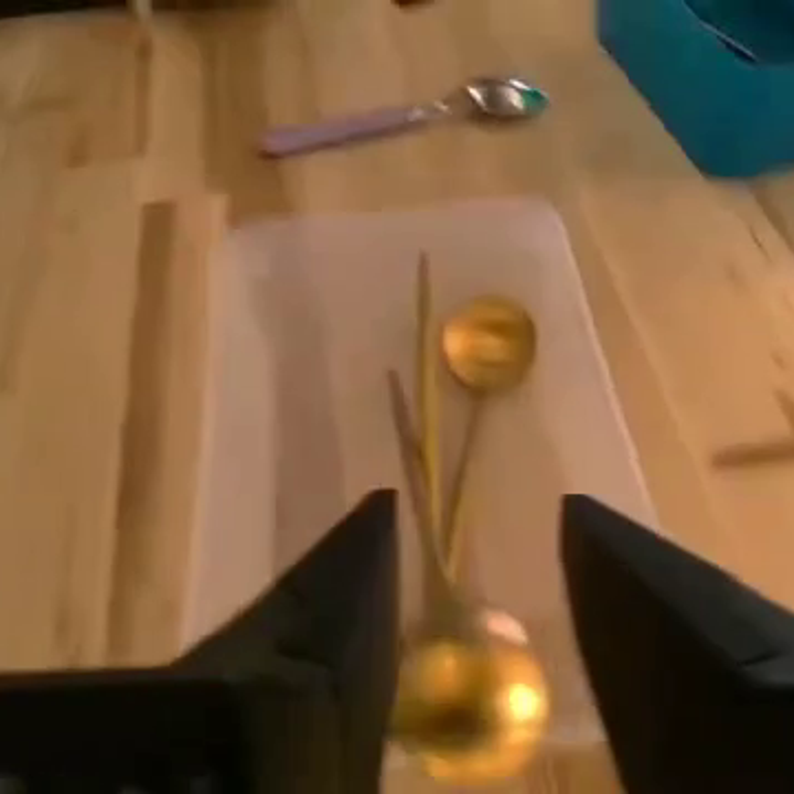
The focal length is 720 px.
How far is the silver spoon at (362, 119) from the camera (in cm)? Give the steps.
True span ~ 16.2 cm
Edge pixels: (265, 135), (542, 92)
Apparent span = sqrt((542 - 265)**2 + (135 - 92)**2) = 280 px
Distance = focal length * true span / apparent span = 720 * 16.2 / 280 = 41.7 cm
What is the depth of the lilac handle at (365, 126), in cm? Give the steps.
True span ~ 10.4 cm
Edge pixels: (260, 145), (438, 113)
Apparent span = sqrt((438 - 260)**2 + (145 - 113)**2) = 181 px
Distance = focal length * true span / apparent span = 720 * 10.4 / 181 = 41.4 cm
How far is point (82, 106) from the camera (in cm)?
42.9
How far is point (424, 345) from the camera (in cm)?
31.5
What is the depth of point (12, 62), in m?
0.46
